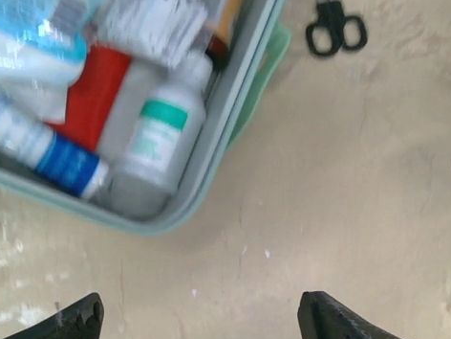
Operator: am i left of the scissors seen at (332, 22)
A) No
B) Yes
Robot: B) Yes
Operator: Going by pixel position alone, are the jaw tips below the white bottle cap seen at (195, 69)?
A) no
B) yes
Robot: B) yes
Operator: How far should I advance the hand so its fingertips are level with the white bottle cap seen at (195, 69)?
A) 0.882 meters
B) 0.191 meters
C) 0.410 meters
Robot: B) 0.191 meters
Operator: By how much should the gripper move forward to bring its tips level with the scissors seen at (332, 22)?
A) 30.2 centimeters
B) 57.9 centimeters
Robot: A) 30.2 centimeters
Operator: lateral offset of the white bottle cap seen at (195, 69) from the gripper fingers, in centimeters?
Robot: Left: 1.6 centimeters.
